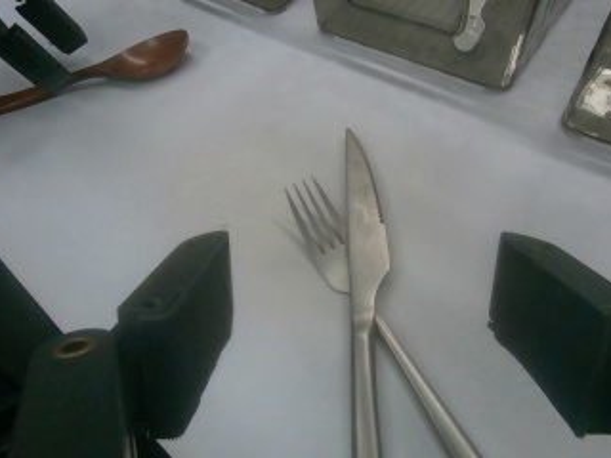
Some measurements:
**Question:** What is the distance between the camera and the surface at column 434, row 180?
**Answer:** 0.232 m.

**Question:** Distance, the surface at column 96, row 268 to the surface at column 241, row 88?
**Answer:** 0.154 m.

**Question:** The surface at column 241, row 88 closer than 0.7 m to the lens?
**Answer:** Yes.

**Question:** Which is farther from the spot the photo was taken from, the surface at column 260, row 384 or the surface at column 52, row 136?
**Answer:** The surface at column 52, row 136.

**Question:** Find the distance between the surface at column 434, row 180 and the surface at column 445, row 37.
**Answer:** 0.090 m.

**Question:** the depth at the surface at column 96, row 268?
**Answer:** 0.244 m.

